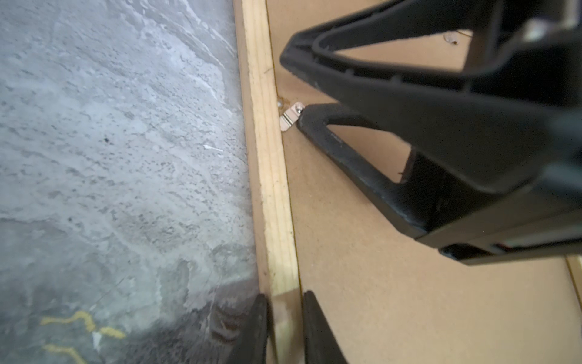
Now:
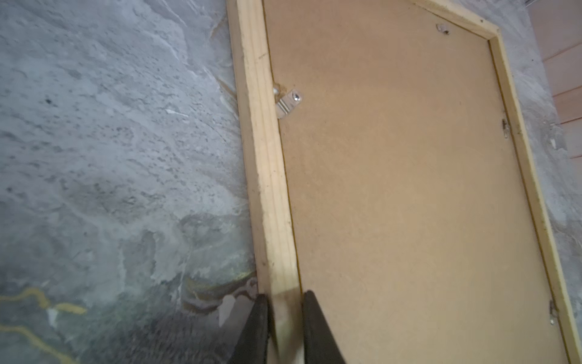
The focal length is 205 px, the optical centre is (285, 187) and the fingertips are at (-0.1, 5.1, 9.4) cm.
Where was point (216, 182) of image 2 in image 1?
[246, 213]
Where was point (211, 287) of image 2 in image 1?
[237, 317]
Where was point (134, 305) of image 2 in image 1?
[167, 332]
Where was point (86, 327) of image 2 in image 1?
[124, 352]
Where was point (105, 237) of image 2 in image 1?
[145, 265]
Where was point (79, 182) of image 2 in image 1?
[127, 213]
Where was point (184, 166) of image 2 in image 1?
[217, 198]
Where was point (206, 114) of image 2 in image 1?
[239, 149]
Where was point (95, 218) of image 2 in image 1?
[138, 247]
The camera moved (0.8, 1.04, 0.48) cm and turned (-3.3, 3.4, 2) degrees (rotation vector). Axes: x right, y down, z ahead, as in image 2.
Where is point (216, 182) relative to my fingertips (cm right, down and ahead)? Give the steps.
Same point in image 1: (246, 213)
Lens distortion: small
Corrected for the turn = (246, 213) rotated by (3.3, -3.4, -2) degrees = (234, 203)
Parallax in y = 203 - 182 = 21 px
Pixels from centre = 203 - 187 = 16 px
Depth = (focal length * move down - pixels from centre * move ahead) / parallax = (205 * 1.04 - 16 * 0.48) / 21 = (213.2 - 7.68) / 21 = 205.52 / 21 = 9.8 cm
Right of the camera = (x - centre x) * depth / focal length = (216 - 285) * 9.8 / 205 = -3.3 cm
Down from the camera = (y - centre y) * depth / focal length = (182 - 187) * 9.8 / 205 = -0.2 cm
Offset = (right, down, depth) - fingertips = (-3.3, -0.2, 9.8) - (-0.1, 5.1, 9.4) = (-3.2, -5.3, 0.4) cm
Is that point where the fingertips would close? no
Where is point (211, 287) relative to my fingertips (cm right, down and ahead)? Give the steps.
Same point in image 1: (237, 317)
Lens distortion: small
Corrected for the turn = (237, 317) rotated by (3.3, -3.4, -2) degrees = (230, 305)
Parallax in x = 230 - 211 = 19 px
Pixels from centre = 230 - 285 = -55 px
Depth = (focal length * move right - pixels from centre * move ahead) / parallax = (205 * 0.8 - (-55) * 0.48) / 19 = (164 - (-26.4)) / 19 = 190.4 / 19 = 10.0 cm
Right of the camera ≈ -3.6 cm
Down from the camera ≈ 4.6 cm
Offset = (right, down, depth) - fingertips = (-3.6, 4.6, 10.0) - (-0.1, 5.1, 9.4) = (-3.5, -0.5, 0.6) cm
Is that point where the fingertips would close? maybe
